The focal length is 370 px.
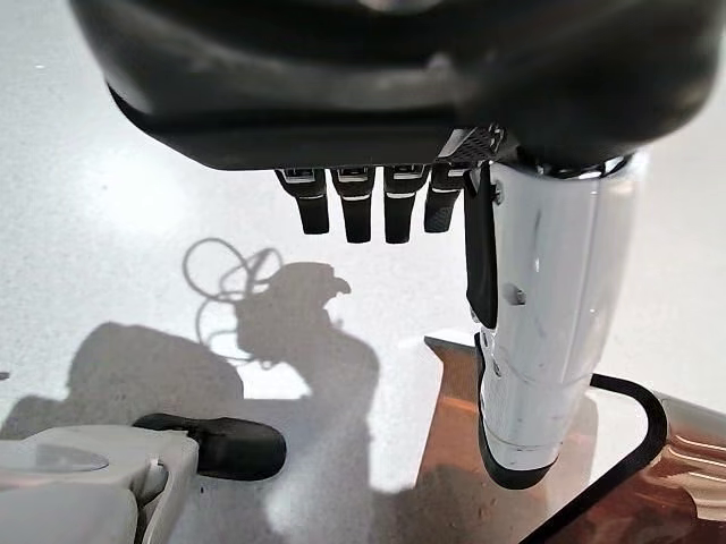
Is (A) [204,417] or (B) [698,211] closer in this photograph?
(A) [204,417]

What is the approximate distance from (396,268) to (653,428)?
37.7cm

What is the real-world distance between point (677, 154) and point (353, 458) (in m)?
0.890

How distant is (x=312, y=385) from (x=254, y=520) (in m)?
0.156

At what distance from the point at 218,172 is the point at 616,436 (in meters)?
0.730

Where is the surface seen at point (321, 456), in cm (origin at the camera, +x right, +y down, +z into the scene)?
(-6.4, 23.2, 45.2)

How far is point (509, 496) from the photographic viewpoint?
51.0cm

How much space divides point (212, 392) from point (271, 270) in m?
0.166

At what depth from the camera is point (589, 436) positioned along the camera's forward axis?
572mm

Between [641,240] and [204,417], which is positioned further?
[641,240]

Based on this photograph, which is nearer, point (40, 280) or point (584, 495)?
point (584, 495)

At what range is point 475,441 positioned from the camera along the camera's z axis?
1.688 feet

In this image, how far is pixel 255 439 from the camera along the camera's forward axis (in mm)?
410

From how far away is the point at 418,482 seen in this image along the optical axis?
0.477 m

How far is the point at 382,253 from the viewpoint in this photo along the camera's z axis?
21.69 inches

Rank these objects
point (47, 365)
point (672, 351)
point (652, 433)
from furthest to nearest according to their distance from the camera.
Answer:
point (672, 351)
point (47, 365)
point (652, 433)

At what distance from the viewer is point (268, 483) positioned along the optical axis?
16.86 inches

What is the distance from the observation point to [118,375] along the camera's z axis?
41.8 centimetres

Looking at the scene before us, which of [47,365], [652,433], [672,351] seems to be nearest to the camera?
[652,433]

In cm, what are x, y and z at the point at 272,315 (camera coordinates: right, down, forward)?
(-13.2, 6.3, 48.1)

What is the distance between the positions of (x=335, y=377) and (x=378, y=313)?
10.6cm

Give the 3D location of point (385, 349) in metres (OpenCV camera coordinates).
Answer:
(0.016, 0.115, 0.511)

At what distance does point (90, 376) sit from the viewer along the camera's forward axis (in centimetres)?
41.1
